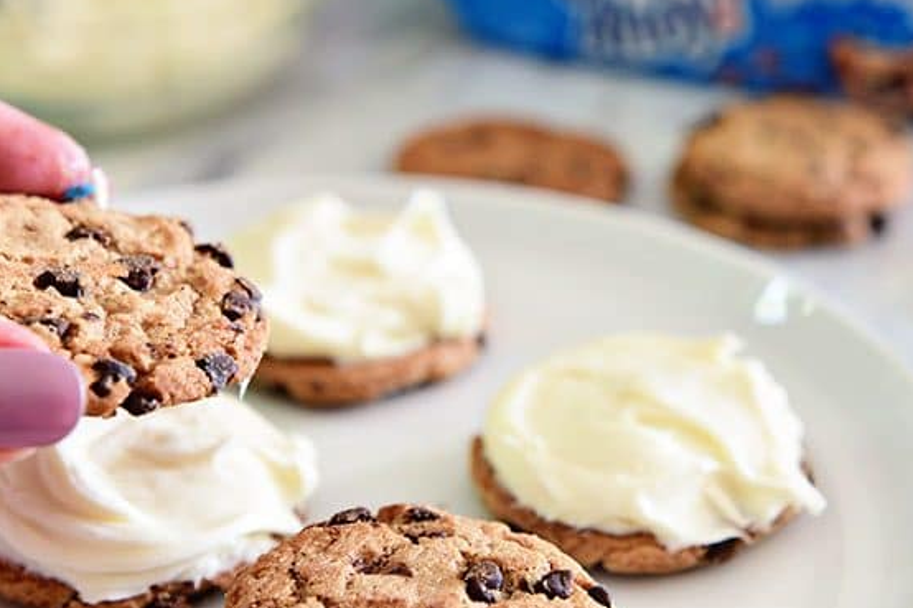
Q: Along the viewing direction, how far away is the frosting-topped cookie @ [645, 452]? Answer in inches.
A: About 16.8 in from the camera.
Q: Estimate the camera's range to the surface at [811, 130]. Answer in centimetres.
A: About 56.7 cm from the camera.
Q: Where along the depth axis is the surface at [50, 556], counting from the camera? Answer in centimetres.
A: It's 40.3 cm away.
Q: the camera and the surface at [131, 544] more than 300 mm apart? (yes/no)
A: Yes.
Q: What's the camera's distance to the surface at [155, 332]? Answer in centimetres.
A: It's about 37.2 cm away.
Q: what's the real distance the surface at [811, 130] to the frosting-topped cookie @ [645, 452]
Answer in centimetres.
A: About 15.8 cm apart.
